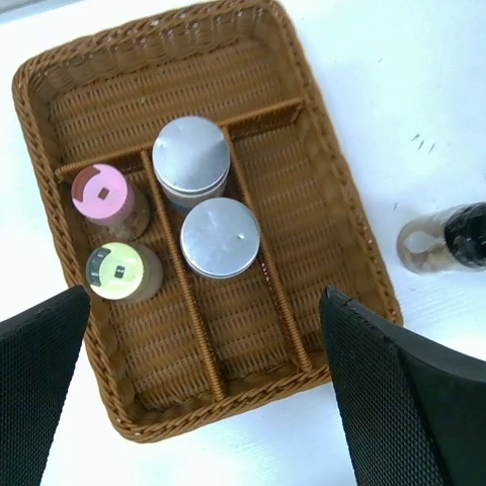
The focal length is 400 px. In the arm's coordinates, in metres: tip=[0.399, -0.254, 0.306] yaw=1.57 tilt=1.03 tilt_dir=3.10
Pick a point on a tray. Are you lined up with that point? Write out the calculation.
Tray: pixel (193, 356)
Going straight down, the gripper lands at: (198, 300)
Error right in the image ≈ -0.004 m
Error up in the image ≈ -0.059 m
Image right, in the arm's axes = (cos(yaw), sin(yaw)) = (cos(1.57), sin(1.57)) = (0.001, 1.000)
Image up, in the arm's axes = (-sin(yaw), cos(yaw)) = (-1.000, 0.001)
Move = error right * image right + error up * image up = -0.004 * (0.001, 1.000) + (-0.059) * (-1.000, 0.001) = (0.059, -0.004) m
New position = tip + move = (0.399, -0.254) + (0.059, -0.004) = (0.458, -0.258) m
Length of the move = sqrt(0.059^2 + (-0.004)^2) = 0.059 m
Lined up (within 0.02 m)? 0.059 >= 0.02, so no
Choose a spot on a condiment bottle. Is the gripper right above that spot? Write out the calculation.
Condiment bottle: pixel (103, 196)
Going straight down, the gripper lands at: (198, 300)
Error right in the image ≈ -0.080 m
Error up in the image ≈ 0.083 m
Image right, in the arm's axes = (cos(yaw), sin(yaw)) = (cos(1.57), sin(1.57)) = (0.001, 1.000)
Image up, in the arm's axes = (-sin(yaw), cos(yaw)) = (-1.000, 0.001)
Move = error right * image right + error up * image up = -0.080 * (0.001, 1.000) + 0.083 * (-1.000, 0.001) = (-0.083, -0.080) m
New position = tip + move = (0.399, -0.254) + (-0.083, -0.080) = (0.316, -0.334) m
Length of the move = sqrt((-0.083)^2 + (-0.080)^2) = 0.115 m
Lined up (within 0.02 m)? 0.115 >= 0.02, so no
